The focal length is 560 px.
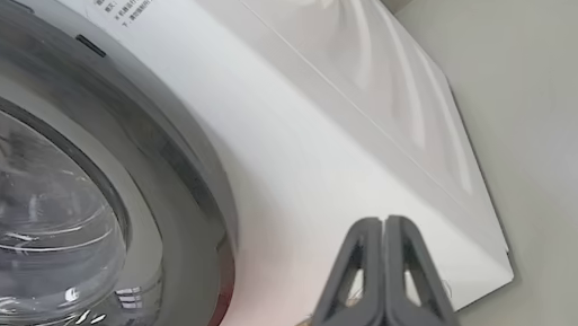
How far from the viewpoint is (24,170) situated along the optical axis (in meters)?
0.51

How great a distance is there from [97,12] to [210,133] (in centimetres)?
11.6

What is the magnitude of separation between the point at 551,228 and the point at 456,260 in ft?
0.41

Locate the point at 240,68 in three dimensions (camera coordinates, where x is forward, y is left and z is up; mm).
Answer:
(401, 34, 67)

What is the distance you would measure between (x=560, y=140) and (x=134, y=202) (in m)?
0.47

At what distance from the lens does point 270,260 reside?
530 mm

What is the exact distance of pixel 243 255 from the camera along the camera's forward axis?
1.728 feet

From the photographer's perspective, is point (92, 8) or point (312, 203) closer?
point (92, 8)

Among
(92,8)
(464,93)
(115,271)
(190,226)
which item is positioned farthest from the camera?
(464,93)

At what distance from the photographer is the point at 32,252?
1.947 ft

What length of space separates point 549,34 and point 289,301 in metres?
0.52

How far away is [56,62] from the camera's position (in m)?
0.36

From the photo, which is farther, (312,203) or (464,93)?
(464,93)

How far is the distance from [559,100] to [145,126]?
0.51 metres

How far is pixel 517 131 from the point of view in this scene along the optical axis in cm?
68.7

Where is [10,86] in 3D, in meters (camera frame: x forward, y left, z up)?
(0.378, 0.176, 0.049)

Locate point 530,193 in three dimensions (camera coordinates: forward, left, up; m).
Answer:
(0.616, -0.278, -0.036)

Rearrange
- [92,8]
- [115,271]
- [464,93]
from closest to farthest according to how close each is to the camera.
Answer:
[92,8] < [115,271] < [464,93]

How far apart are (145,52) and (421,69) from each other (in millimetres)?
452

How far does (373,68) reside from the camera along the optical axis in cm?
58.2

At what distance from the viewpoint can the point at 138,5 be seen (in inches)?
14.68

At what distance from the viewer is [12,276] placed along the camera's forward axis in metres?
0.61
